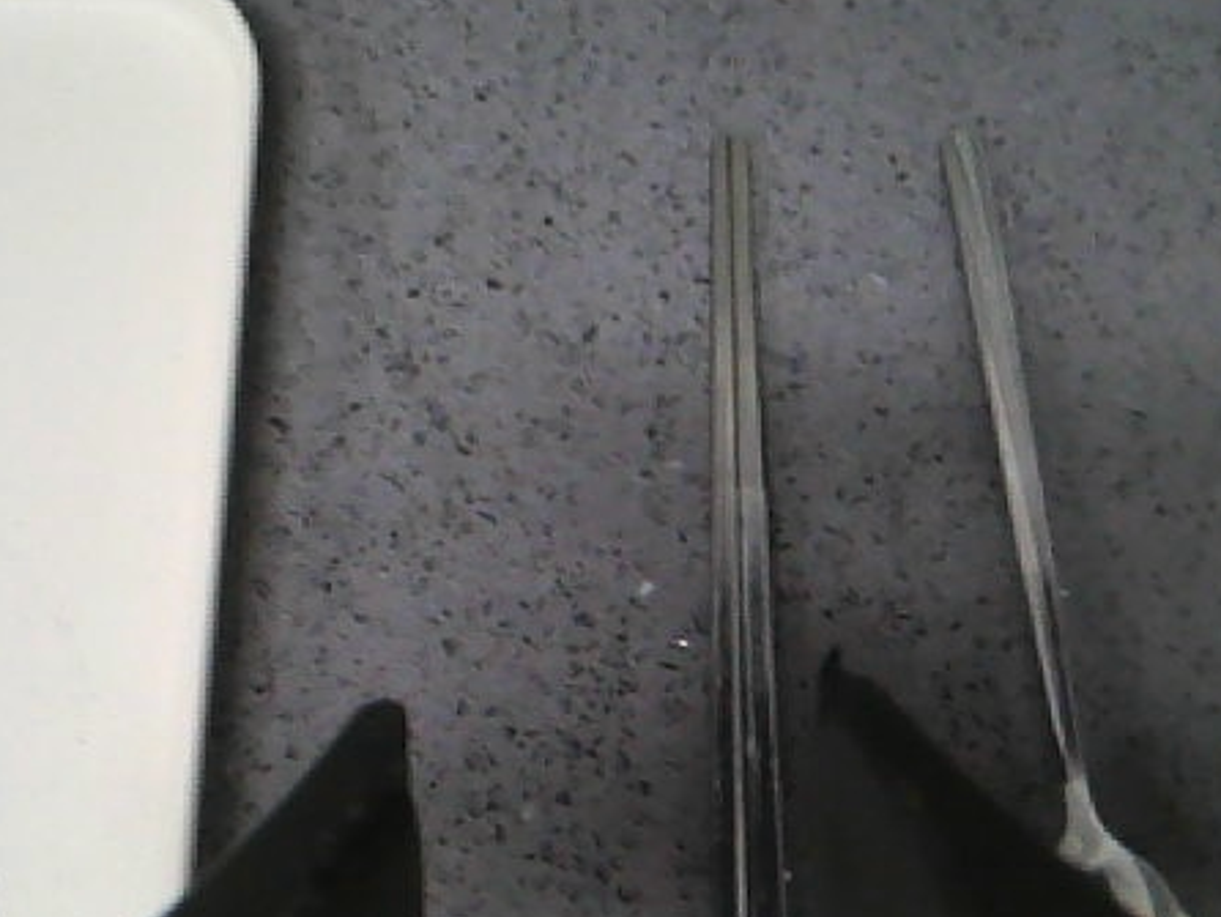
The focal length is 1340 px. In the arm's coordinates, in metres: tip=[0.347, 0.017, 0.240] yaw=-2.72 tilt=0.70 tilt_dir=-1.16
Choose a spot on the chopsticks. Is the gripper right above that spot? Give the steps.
Chopsticks: pixel (743, 589)
Going straight down, the gripper lands at: (618, 846)
Error right in the image ≈ 0.024 m
Error up in the image ≈ 0.044 m
Image right, in the arm's axes = (cos(yaw), sin(yaw)) = (cos(-2.72), sin(-2.72)) = (-0.912, -0.409)
Image up, in the arm's axes = (-sin(yaw), cos(yaw)) = (0.409, -0.912)
Move = error right × image right + error up × image up = 0.024 × (-0.912, -0.409) + 0.044 × (0.409, -0.912) = (-0.004, -0.050) m
New position = tip + move = (0.347, 0.017) + (-0.004, -0.050) = (0.343, -0.033) m
Distance to move = √((-0.004)² + (-0.050)²) = 0.050 m
Lined up (within 0.02 m)? 0.050 ≥ 0.02, so no
